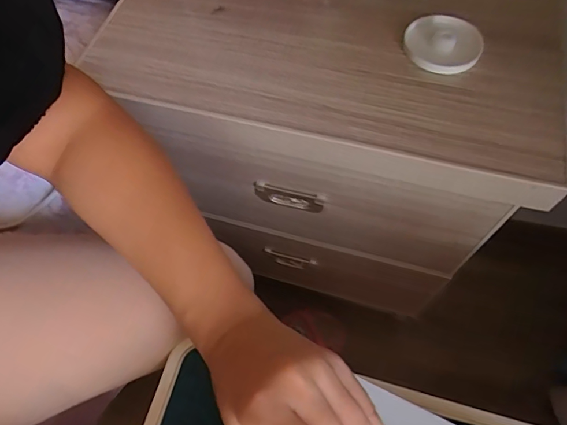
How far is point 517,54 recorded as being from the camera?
0.42m

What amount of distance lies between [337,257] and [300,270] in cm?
8.6

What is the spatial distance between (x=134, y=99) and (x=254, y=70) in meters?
0.11

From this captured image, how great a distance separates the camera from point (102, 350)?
0.32m

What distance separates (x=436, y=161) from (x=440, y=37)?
137 millimetres

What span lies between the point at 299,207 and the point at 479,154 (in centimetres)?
19.5

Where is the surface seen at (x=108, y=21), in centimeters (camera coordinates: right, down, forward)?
(-18.1, -19.8, 44.1)

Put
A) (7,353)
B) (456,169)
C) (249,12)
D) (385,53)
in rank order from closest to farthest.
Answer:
(7,353) → (456,169) → (385,53) → (249,12)

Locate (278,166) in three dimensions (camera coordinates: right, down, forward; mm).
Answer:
(-5, -45, 430)

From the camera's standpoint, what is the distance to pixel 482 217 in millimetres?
422

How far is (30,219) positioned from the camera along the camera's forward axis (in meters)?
0.45

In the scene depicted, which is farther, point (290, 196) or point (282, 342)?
point (290, 196)

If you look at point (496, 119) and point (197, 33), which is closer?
point (496, 119)

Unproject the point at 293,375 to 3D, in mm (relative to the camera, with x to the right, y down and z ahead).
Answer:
(5, 82, 226)

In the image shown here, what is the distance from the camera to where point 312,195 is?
0.46 m

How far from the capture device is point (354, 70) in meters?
0.40

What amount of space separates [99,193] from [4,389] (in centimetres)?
15.5

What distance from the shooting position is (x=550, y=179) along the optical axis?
0.35m

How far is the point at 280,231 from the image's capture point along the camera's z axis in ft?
1.84

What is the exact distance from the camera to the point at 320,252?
1.930 ft

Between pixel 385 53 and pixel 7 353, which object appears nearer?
pixel 7 353

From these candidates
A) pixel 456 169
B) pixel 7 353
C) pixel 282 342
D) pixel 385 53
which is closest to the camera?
pixel 282 342

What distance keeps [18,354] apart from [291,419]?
0.21 metres
